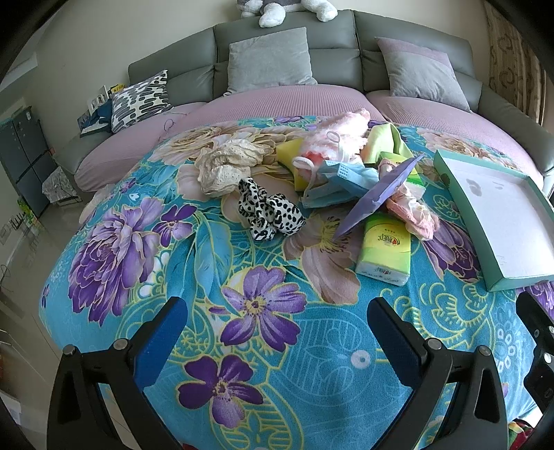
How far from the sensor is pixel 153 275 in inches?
7.87

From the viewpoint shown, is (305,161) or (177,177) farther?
(177,177)

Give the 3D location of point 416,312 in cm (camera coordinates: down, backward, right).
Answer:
(6.2, -14.2, 11.8)

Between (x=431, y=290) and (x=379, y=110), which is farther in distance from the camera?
(x=379, y=110)

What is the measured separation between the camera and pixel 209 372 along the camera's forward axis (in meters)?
0.135

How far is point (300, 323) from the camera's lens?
0.511ft

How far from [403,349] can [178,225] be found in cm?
25.8

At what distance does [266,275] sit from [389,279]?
10.8cm

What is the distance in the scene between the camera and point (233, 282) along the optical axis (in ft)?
0.616

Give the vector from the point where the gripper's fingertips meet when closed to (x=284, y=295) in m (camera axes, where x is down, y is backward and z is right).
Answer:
(0.013, -0.042, 0.007)

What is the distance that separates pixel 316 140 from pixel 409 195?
11.4 cm

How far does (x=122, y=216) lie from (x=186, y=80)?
1123 millimetres

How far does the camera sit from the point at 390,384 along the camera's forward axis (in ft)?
0.358

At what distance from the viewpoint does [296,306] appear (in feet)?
0.540

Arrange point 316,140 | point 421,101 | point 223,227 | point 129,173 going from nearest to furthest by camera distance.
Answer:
point 316,140 → point 223,227 → point 129,173 → point 421,101

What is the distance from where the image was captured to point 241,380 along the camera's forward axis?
0.129 metres

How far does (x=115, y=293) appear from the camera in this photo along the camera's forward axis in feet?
0.619

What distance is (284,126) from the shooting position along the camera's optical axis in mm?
405

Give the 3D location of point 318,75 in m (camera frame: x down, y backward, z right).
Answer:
(-0.764, -0.773, 0.201)

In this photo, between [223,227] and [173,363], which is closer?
[173,363]

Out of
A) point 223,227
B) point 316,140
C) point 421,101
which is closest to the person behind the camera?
point 316,140

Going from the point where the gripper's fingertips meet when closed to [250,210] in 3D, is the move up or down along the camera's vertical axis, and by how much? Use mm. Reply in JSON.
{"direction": "up", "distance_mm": 62}

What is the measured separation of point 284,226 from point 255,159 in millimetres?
141

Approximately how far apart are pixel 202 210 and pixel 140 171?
251mm

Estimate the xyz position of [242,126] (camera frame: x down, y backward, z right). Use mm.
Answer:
(-256, -436, -76)

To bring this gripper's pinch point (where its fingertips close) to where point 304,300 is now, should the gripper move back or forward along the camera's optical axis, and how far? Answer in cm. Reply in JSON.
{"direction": "forward", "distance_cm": 3.7}

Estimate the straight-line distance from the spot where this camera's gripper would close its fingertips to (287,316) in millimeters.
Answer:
42
